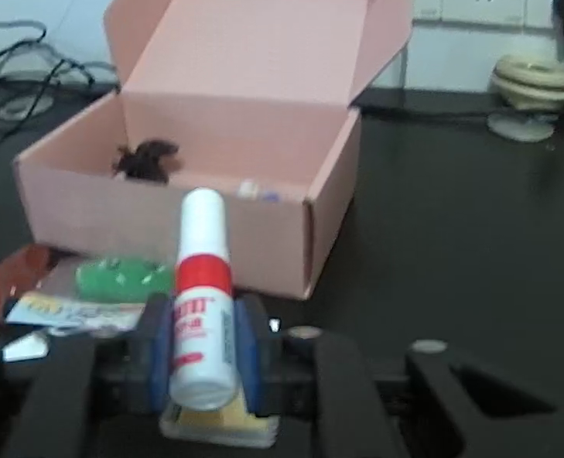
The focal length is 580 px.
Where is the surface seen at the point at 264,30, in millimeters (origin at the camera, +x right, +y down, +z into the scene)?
(-10, -141, 391)

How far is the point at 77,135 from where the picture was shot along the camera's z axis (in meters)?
0.346

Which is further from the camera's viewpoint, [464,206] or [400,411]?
[464,206]

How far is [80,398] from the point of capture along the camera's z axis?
72mm

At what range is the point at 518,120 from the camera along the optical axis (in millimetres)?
460

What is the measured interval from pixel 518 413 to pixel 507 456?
0.70 inches

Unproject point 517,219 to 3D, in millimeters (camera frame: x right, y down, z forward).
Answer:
(149, -3, 341)

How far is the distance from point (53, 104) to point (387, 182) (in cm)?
35.8

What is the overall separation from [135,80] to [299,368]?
13.23 inches

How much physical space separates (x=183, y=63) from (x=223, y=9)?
0.197 ft

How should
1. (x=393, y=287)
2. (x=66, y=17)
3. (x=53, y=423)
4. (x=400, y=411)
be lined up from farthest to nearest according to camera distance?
1. (x=66, y=17)
2. (x=393, y=287)
3. (x=400, y=411)
4. (x=53, y=423)

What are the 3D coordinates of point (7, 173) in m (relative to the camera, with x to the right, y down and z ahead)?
(-0.218, -0.042, 0.418)

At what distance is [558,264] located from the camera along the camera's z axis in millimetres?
299

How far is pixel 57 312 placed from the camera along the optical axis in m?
0.212

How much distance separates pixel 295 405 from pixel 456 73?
50.4 centimetres

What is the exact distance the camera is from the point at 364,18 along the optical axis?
0.377 m

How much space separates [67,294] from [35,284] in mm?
34

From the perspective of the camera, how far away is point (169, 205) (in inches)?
10.87

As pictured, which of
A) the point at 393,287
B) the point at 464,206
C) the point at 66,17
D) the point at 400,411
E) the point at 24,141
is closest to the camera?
the point at 400,411

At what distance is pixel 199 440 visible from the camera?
0.214 metres

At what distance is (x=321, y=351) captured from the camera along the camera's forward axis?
0.094 m

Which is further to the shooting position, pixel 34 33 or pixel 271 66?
pixel 34 33

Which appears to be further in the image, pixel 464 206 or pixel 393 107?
pixel 393 107
